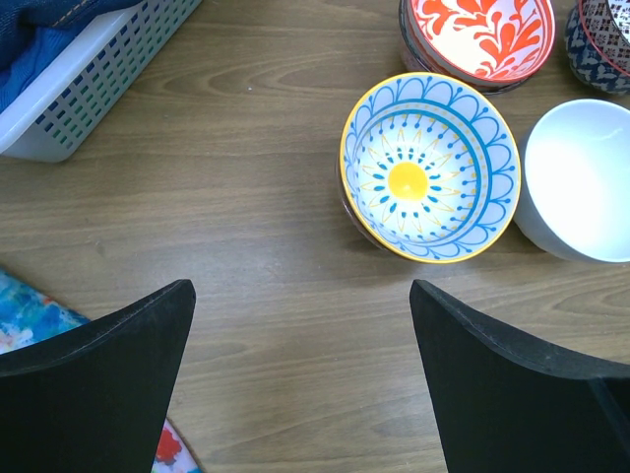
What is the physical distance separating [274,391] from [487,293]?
0.182m

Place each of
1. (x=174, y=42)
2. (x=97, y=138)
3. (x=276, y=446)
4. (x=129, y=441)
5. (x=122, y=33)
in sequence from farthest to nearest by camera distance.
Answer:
(x=174, y=42) → (x=97, y=138) → (x=276, y=446) → (x=122, y=33) → (x=129, y=441)

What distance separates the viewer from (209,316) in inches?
11.06

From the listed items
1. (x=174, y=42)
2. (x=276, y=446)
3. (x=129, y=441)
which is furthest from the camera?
(x=174, y=42)

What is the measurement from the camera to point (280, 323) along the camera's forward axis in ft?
0.936

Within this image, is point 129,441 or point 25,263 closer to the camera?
point 129,441

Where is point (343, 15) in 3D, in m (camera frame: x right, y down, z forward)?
(0.023, -0.200, 0.339)

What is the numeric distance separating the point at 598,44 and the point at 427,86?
6.24 inches

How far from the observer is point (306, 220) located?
302 millimetres

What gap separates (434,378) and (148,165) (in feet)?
0.863

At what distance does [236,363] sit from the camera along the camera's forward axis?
0.277 m

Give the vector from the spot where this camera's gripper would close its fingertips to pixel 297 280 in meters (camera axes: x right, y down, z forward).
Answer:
(-0.009, 0.011, 0.143)

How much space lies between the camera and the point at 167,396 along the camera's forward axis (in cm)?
12.5

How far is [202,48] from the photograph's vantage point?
12.55 inches

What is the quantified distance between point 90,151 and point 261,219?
14.2 centimetres

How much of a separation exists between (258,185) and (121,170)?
0.105m

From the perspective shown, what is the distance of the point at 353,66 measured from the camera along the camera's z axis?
33.1 cm

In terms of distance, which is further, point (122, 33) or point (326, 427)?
point (326, 427)

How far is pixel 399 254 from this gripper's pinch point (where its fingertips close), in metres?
0.094

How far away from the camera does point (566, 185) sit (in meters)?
0.302

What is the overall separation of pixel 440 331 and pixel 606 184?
0.878 ft

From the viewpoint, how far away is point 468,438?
0.313 ft

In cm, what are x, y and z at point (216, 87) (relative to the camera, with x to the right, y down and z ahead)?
(-8.3, -12.6, 31.4)

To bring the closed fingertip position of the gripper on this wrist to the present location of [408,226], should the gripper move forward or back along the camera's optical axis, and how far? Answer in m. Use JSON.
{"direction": "forward", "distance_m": 0.127}

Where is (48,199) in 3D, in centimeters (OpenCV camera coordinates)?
(-20.0, -3.1, 28.4)

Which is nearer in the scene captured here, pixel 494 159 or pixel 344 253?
pixel 494 159

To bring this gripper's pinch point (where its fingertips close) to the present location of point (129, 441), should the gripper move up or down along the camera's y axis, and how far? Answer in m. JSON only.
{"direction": "down", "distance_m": 0.034}
